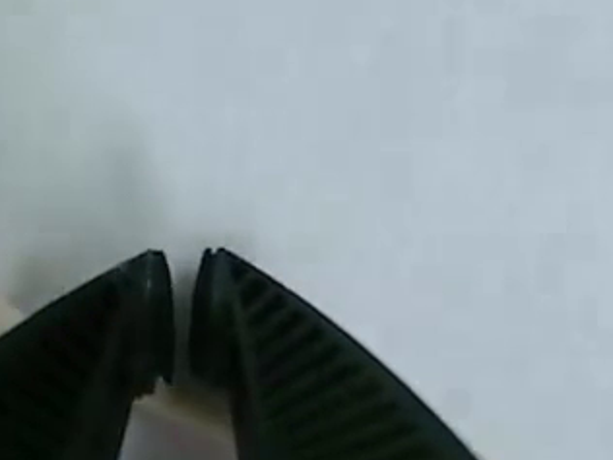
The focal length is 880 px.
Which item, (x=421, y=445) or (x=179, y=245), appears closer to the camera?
(x=421, y=445)

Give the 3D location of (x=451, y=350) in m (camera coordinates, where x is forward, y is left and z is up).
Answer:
(0.150, -0.023, -0.019)

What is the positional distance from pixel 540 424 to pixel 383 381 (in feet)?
0.176

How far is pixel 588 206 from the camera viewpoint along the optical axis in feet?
0.504

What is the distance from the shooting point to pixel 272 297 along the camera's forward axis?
0.119 m

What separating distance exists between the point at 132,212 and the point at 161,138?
14mm

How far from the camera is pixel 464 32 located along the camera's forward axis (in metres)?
0.156

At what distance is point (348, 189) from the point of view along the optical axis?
0.152 m

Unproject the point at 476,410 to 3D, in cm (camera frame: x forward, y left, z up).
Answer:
(15.0, -2.6, -2.8)

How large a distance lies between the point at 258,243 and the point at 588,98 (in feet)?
0.200

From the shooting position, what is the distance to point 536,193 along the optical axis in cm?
15.3

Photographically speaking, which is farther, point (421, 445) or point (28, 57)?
point (28, 57)

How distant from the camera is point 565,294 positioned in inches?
5.97

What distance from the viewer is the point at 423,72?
155 mm

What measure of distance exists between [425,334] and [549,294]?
0.021 meters

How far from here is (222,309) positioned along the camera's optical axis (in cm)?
12.0

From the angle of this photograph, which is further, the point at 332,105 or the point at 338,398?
the point at 332,105

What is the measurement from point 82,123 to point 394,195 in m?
0.055

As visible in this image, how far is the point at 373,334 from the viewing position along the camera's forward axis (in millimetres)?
150

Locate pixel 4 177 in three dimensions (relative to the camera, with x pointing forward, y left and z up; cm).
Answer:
(14.9, 5.3, 0.9)
